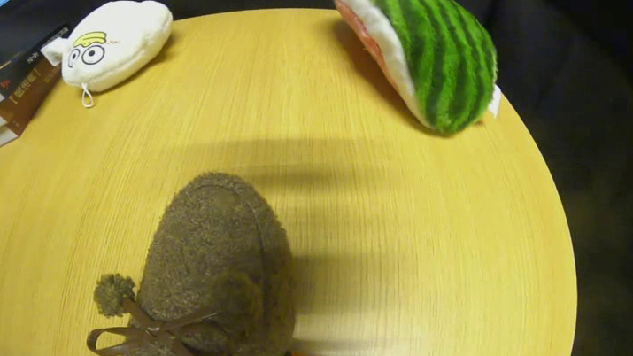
Question: Depth of the round wooden table at (430, 267) from the viewer? No need to be exact.
Answer: 7 in

Question: Depth of the white plush toy at (116, 44) from the viewer? No need to be exact.
Answer: 10 in

Question: Depth of pixel (164, 54) from the viewer? No need to be exact.
Answer: 14 in

Question: Depth of pixel (293, 149) from the viewer? No need to be exact.
Answer: 9 in

Question: Depth of pixel (341, 116) from the viewer? No need to be exact.
Answer: 10 in

Question: Depth of pixel (84, 179) from the viewer? No need to be exact.
Answer: 9 in

Question: From the camera's viewpoint, is pixel (98, 267) closer in than pixel (327, 81)? Return a boolean.
Answer: true

Question: Please tell me the depth of pixel (104, 149) as seen from the camera. No need to be exact.
Answer: 9 in

